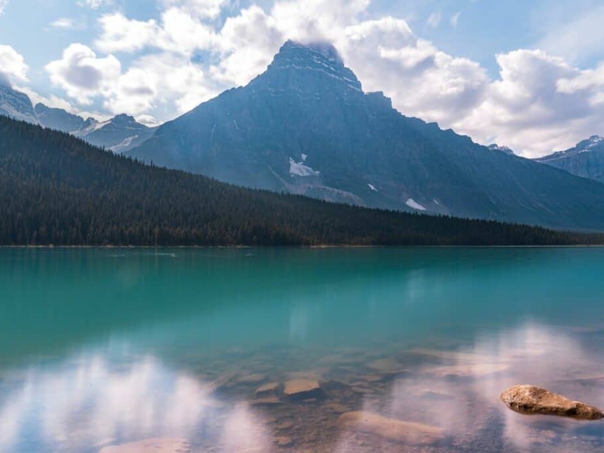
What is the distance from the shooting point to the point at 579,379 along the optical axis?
20.8m

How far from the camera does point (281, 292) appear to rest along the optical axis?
5537 centimetres

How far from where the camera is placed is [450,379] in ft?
67.4

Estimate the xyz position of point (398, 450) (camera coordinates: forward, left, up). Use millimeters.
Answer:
(13254, -2621, -6074)

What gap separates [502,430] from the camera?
14.7m

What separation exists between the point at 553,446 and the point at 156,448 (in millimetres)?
11051

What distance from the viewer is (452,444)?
44.7 feet

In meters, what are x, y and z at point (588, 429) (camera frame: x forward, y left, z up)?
(14.79, -8.66, -6.14)

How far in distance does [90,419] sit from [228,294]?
120 ft

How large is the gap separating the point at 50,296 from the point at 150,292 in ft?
32.7

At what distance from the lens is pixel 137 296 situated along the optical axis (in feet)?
165

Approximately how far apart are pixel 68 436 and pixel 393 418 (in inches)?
387

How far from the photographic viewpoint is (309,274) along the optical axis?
79684 mm

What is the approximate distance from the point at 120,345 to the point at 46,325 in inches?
374

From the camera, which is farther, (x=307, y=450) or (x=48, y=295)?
(x=48, y=295)

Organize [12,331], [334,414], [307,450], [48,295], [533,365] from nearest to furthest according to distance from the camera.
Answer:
[307,450], [334,414], [533,365], [12,331], [48,295]

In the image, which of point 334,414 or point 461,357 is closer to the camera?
point 334,414

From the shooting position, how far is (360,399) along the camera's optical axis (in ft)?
57.9

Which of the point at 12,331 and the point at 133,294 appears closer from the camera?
the point at 12,331

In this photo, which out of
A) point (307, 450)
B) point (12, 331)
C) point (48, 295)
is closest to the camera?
point (307, 450)

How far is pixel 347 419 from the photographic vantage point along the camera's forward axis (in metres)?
15.5

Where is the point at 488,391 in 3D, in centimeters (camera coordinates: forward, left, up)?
(1871, -715, -632)

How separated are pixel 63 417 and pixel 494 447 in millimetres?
13184
